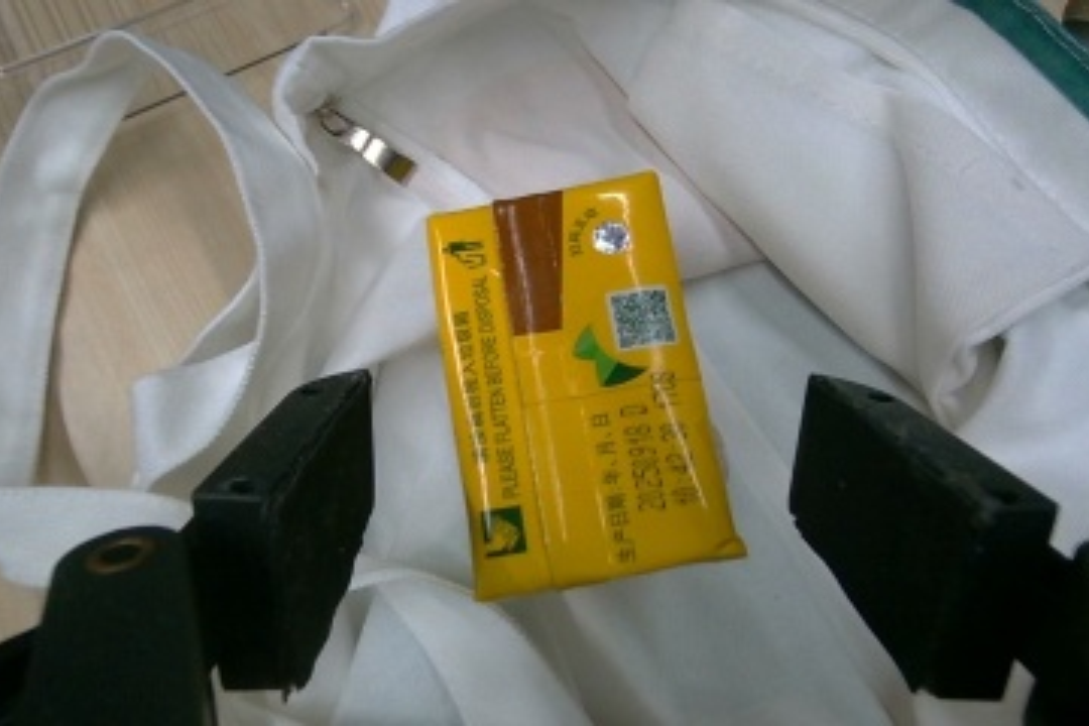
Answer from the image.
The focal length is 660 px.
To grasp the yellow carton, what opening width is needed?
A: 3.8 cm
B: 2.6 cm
A
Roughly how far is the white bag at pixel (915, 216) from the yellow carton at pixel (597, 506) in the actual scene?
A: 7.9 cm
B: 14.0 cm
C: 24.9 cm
B
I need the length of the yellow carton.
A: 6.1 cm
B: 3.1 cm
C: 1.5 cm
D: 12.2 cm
A
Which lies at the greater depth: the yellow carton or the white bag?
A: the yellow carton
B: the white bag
B
